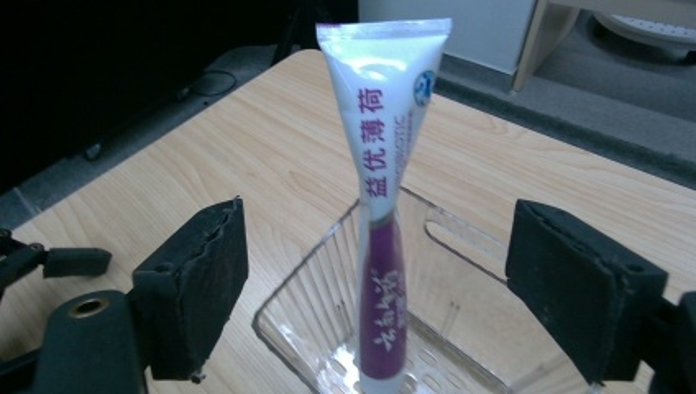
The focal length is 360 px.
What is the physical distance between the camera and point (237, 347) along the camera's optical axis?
24.4 centimetres

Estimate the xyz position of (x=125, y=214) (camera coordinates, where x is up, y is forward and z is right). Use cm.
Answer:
(-1.6, 33.0, -20.6)

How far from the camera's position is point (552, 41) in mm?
1381

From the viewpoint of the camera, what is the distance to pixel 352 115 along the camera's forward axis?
0.121 metres

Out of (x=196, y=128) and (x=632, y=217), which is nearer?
(x=632, y=217)

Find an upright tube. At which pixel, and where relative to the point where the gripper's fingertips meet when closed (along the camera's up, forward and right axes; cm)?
(381, 189), offset (0.9, 1.6, 0.3)

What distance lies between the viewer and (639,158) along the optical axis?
1.068 meters

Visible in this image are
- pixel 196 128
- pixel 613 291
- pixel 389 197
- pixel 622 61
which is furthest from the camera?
pixel 622 61

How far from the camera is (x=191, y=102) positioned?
151.6 cm

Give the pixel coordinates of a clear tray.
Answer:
(329, 329)

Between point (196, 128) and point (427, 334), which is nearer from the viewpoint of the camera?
point (427, 334)

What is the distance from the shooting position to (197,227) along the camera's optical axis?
0.254 ft

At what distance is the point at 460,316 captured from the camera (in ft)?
0.650

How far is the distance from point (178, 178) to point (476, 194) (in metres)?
0.284

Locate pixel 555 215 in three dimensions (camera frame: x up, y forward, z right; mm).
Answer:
(-4, 82, 48)

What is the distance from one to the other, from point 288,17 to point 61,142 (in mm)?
943

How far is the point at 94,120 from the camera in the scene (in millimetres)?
1263

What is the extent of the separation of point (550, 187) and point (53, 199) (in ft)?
4.938

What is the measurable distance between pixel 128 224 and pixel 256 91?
0.211 meters
